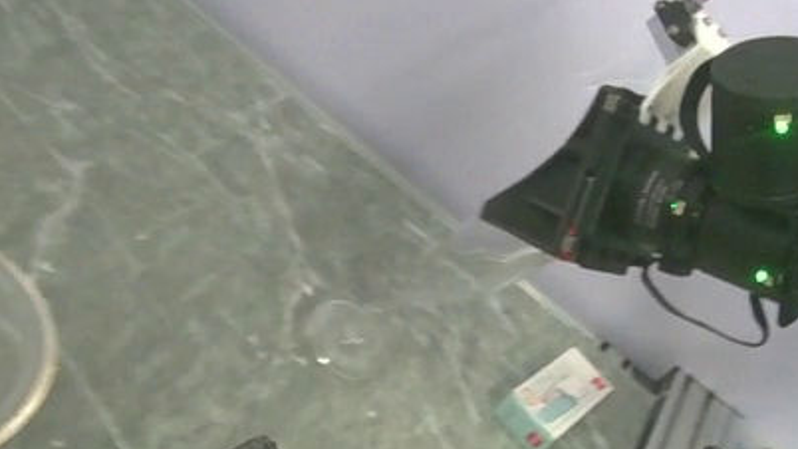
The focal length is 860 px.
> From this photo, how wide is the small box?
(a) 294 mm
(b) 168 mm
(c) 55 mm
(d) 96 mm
(c) 55 mm
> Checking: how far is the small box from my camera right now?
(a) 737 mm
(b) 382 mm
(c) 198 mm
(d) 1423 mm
(a) 737 mm
